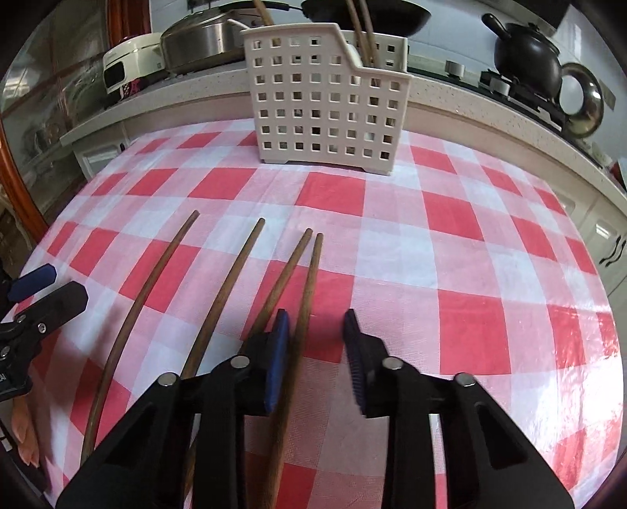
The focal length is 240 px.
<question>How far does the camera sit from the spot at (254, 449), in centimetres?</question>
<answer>Around 9 cm</answer>
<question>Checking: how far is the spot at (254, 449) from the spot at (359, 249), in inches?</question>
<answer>Around 6 in</answer>
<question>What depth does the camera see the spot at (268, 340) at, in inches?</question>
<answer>Around 4 in</answer>
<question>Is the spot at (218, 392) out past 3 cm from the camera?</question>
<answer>Yes</answer>
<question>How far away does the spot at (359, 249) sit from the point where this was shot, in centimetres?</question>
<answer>Around 17 cm</answer>
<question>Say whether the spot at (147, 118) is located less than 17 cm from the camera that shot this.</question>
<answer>No</answer>
